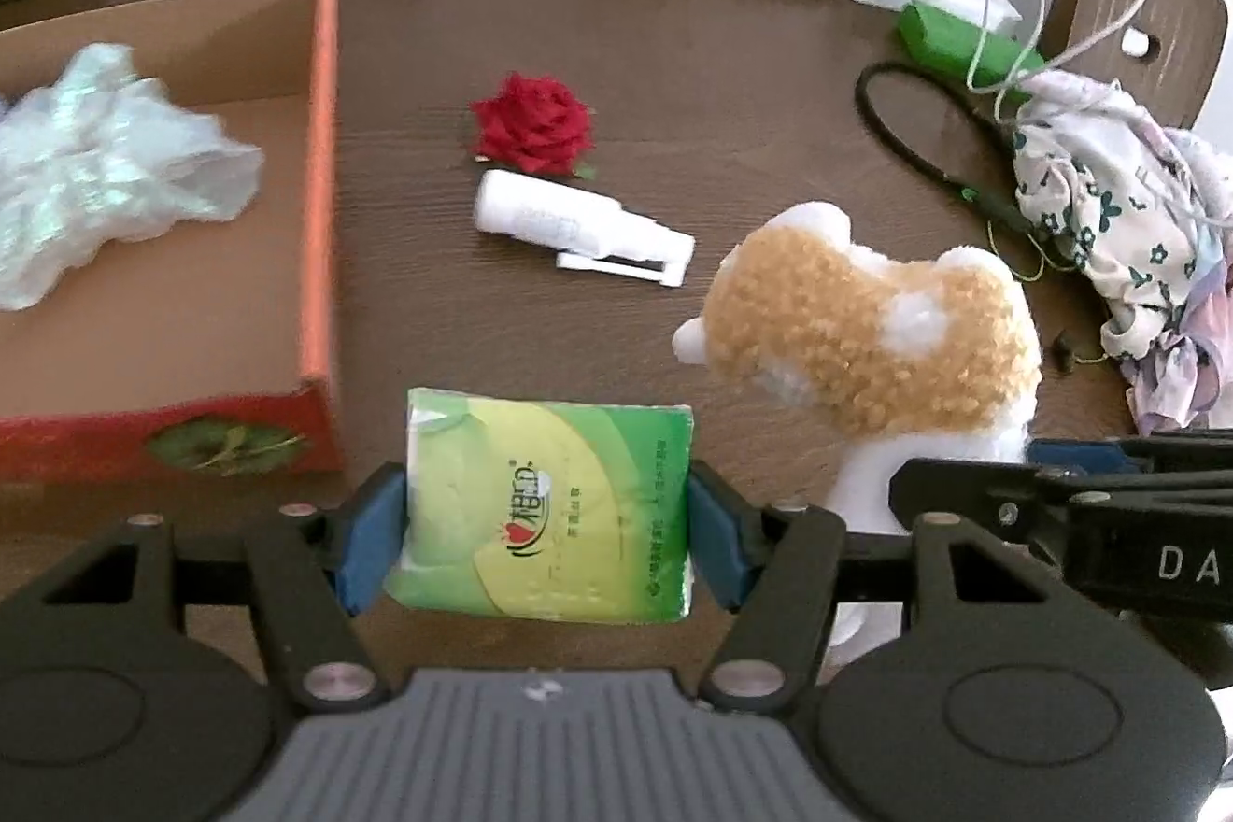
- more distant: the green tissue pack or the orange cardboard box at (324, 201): orange cardboard box
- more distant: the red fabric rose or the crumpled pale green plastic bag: red fabric rose
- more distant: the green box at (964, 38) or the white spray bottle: green box
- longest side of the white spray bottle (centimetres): 10.1
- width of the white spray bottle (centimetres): 3.5
